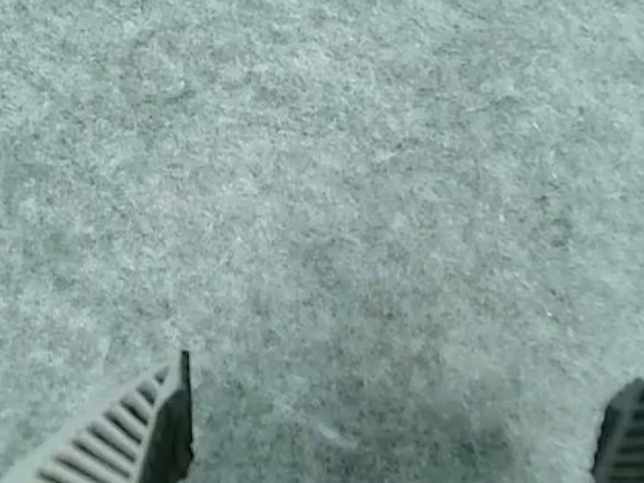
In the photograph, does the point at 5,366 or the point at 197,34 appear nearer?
the point at 5,366

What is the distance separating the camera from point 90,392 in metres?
0.15

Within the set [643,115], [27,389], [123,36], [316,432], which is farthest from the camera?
[643,115]

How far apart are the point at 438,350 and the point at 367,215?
0.136 ft

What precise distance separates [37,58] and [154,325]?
3.09 inches

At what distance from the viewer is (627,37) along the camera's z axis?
0.888 feet

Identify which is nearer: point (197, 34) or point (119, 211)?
point (119, 211)

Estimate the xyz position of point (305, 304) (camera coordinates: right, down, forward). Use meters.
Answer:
(-0.004, 0.016, 0.180)

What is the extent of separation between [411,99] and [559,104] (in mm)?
57

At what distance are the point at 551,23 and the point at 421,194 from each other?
9.7 centimetres

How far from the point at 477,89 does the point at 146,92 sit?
0.11 metres

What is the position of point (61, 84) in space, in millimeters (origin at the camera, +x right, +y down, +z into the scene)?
(-68, -41, 179)

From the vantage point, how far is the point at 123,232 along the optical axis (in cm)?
17.0

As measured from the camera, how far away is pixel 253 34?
20.8 cm

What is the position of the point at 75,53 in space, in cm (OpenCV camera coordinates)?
(-6.6, -5.1, 18.4)

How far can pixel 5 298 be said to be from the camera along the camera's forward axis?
15.4cm

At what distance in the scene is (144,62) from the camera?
190 millimetres

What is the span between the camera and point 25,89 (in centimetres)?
17.5

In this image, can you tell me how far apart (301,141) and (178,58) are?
42 mm

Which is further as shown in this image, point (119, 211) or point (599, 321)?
point (599, 321)

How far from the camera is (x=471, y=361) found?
7.55 inches

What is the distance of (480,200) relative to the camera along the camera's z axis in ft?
0.70

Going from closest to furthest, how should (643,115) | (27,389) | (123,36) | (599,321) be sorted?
1. (27,389)
2. (123,36)
3. (599,321)
4. (643,115)
